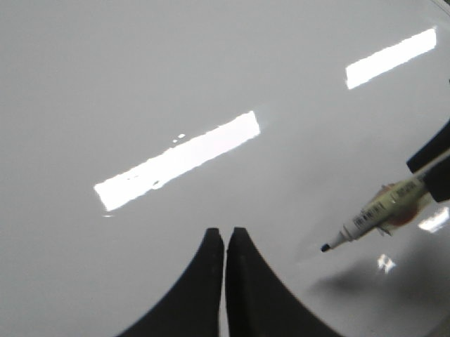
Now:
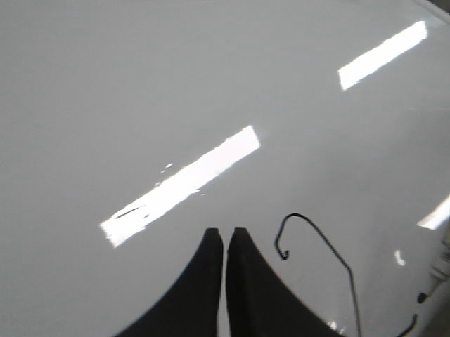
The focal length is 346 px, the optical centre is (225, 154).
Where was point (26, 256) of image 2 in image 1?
[20, 209]
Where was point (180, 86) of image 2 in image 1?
[189, 61]
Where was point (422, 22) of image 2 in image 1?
[434, 30]
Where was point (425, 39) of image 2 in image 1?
[437, 46]
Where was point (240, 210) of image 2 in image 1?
[234, 192]
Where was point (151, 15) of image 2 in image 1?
out of view
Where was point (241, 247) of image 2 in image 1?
on the gripper
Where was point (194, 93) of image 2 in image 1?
[202, 71]
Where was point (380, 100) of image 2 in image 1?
[383, 102]
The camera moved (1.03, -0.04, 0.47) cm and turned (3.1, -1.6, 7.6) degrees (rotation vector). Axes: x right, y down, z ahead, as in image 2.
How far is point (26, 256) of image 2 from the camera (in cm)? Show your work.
In image 1: (20, 209)
Lens distortion: small
With the camera's turn undone = (20, 209) rotated by (-3.1, 1.6, -7.6) degrees = (41, 253)
Parallax in x = 41 - 26 = 15 px
Pixels from centre = 41 - 225 = -184 px
Depth = (focal length × move right - pixels from centre × move ahead) / parallax = (346 × 1.03 - (-184) × 0.47) / 15 = (356.38 - (-86.48)) / 15 = 442.86 / 15 = 29.5 cm
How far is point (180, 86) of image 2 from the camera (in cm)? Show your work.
In image 1: (189, 61)
Lens distortion: small
With the camera's turn undone = (189, 61) rotated by (-3.1, 1.6, -7.6) degrees = (189, 86)
Parallax in x = 189 - 180 = 9 px, too small to triangulate
Estimated depth ≈ 40.6 cm
